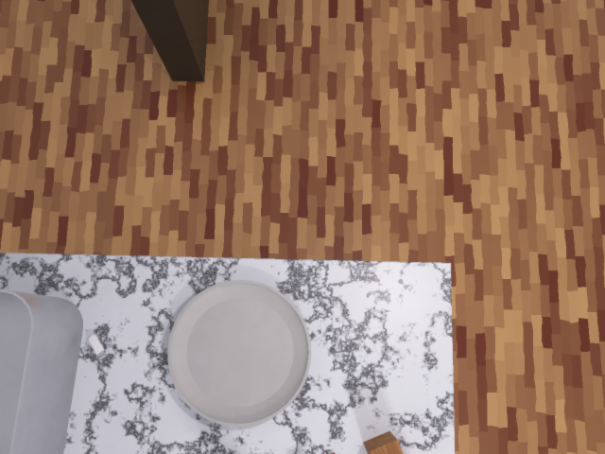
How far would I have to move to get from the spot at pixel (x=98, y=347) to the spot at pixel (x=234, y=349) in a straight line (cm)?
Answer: 24.2 centimeters
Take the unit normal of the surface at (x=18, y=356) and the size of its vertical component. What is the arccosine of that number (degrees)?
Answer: 0°
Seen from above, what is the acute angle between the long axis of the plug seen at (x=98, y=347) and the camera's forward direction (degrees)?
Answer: 33°
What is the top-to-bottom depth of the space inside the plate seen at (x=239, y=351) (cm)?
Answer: 1.5 centimeters
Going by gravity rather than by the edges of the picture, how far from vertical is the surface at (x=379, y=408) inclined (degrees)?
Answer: 90°
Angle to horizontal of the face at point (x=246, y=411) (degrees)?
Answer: 23°
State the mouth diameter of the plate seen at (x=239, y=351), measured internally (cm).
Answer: 24.4 centimeters
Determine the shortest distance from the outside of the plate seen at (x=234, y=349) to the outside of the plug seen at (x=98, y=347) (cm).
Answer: 11.3 centimeters
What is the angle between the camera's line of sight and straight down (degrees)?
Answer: 10°
